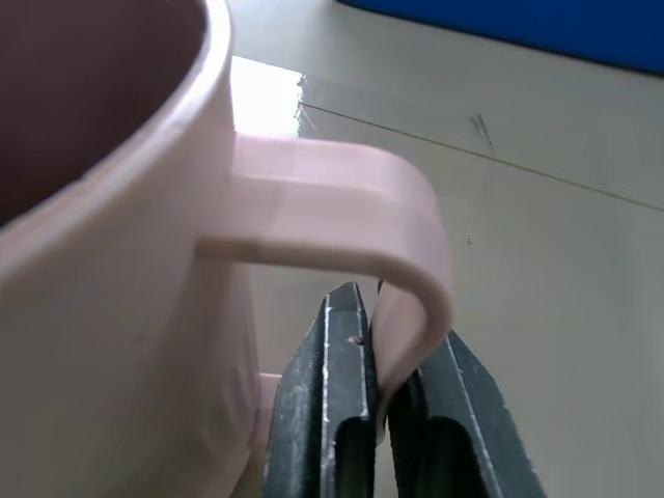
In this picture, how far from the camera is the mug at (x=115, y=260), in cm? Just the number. 4.4
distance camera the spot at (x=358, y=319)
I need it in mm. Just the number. 75
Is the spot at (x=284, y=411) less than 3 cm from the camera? no
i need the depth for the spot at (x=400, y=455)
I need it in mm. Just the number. 67
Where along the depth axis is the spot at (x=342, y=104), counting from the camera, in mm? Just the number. 190
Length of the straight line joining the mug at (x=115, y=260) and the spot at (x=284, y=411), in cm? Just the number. 3.3
